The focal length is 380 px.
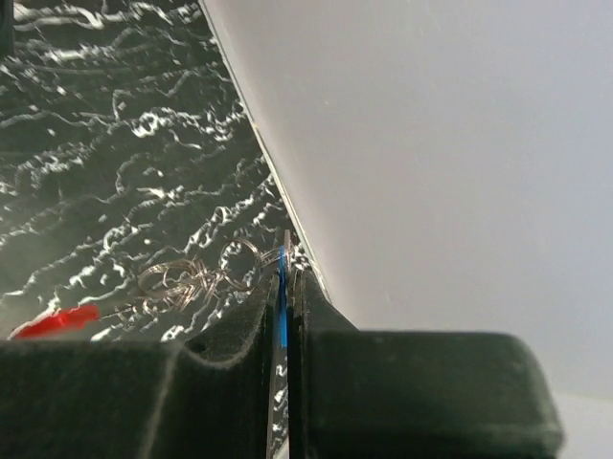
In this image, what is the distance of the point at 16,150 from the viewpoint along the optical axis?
369mm

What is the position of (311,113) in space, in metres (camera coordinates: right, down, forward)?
(0.007, -0.189, 0.595)

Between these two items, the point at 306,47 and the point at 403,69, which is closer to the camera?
the point at 403,69

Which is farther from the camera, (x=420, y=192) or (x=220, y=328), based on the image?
(x=420, y=192)

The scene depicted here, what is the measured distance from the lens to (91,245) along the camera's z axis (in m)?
0.416

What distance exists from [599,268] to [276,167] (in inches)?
19.68

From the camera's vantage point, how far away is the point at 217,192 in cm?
56.0

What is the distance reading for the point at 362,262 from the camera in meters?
0.697

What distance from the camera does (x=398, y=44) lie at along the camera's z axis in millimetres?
483

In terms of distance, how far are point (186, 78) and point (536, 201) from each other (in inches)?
20.03

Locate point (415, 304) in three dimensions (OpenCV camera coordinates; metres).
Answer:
(0.196, 0.130, 0.684)

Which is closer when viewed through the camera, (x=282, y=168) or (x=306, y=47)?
(x=306, y=47)

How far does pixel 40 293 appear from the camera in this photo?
14.78 inches

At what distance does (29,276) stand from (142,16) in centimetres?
35.1

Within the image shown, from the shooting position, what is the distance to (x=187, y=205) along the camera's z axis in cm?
51.7

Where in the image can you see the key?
(283, 311)

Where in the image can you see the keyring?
(53, 320)

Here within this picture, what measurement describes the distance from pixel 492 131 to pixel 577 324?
0.318 metres

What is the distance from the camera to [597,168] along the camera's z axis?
1.458 feet
